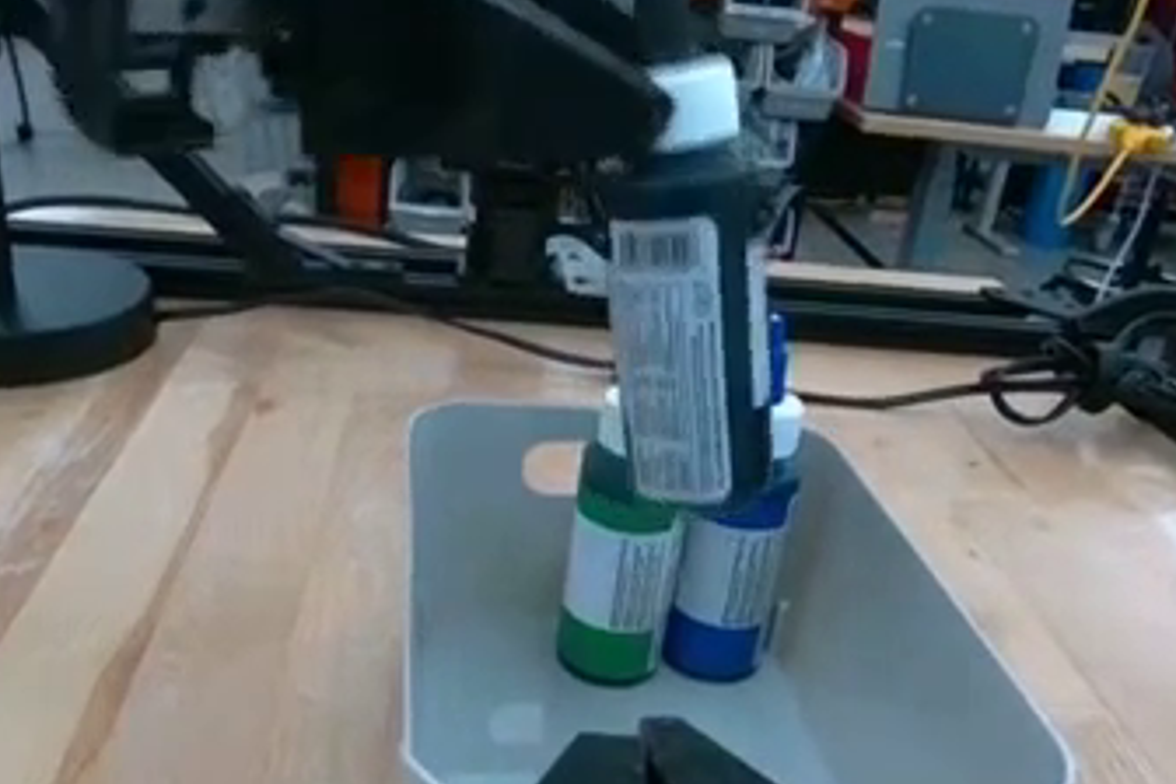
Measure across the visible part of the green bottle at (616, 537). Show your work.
True size ≈ 3.4 cm
Edges: (570, 532), (682, 546)
Size in the image = sqrt((682 - 570)^2 + (546 - 532)^2) = 113 px
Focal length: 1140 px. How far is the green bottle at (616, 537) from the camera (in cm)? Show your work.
Distance from the camera = focal length * true size / size in the image = 1140 * 3.4 / 113 = 34.3 cm
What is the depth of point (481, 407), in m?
0.363
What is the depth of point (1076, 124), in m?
2.094
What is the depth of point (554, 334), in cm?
67.4
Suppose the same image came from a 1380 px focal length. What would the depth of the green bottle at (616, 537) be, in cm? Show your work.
Distance from the camera = focal length * true size / size in the image = 1380 * 3.4 / 113 = 41.5 cm
